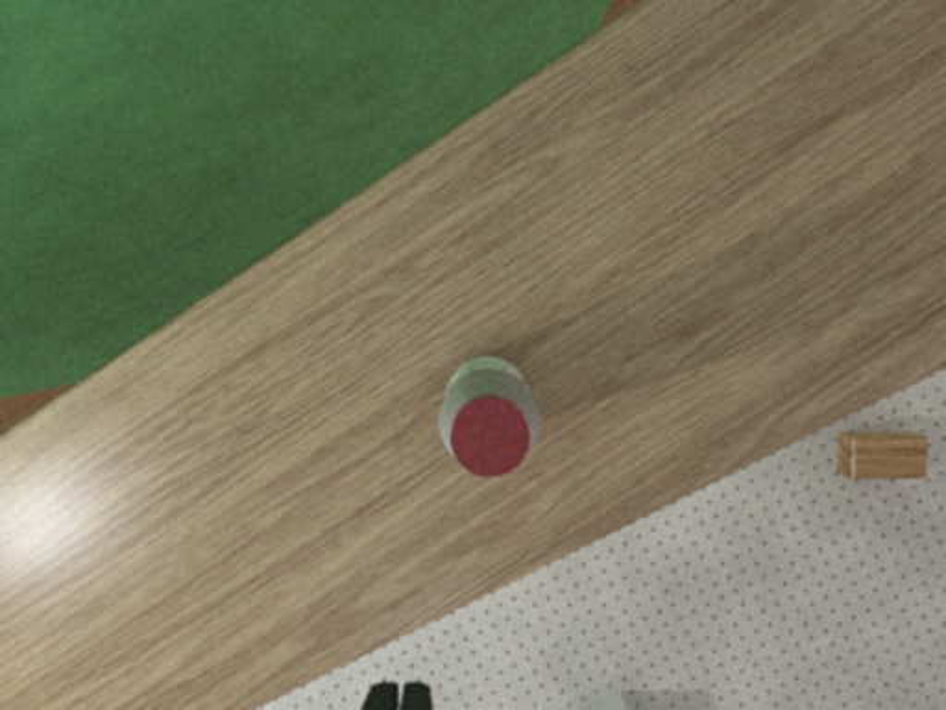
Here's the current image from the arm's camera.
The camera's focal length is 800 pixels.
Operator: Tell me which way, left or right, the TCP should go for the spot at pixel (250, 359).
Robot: left
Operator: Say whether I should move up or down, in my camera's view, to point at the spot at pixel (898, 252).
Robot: up
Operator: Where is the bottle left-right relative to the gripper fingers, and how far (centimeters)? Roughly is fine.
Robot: 2 cm to the right
